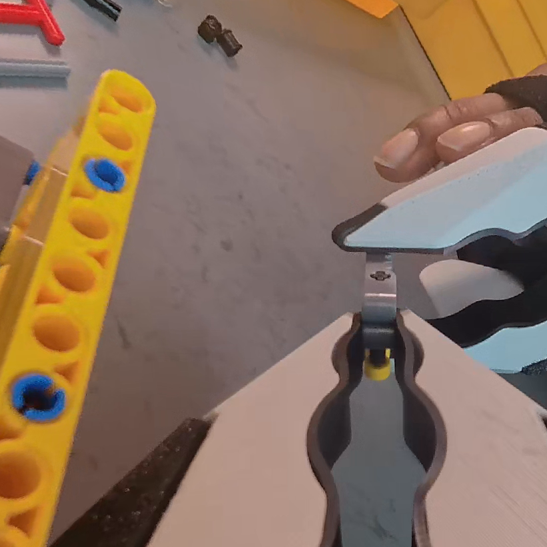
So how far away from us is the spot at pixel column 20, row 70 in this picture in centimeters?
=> 17.5 cm
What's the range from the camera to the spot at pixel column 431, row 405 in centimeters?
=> 9.4 cm
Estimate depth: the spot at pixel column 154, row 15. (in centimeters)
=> 23.4 cm
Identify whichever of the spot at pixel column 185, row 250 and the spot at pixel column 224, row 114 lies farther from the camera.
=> the spot at pixel column 224, row 114
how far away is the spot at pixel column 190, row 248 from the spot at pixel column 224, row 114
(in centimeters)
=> 7.1 cm
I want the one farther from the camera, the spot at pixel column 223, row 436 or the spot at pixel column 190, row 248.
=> the spot at pixel column 190, row 248
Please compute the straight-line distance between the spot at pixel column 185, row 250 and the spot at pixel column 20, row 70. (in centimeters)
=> 6.1 cm
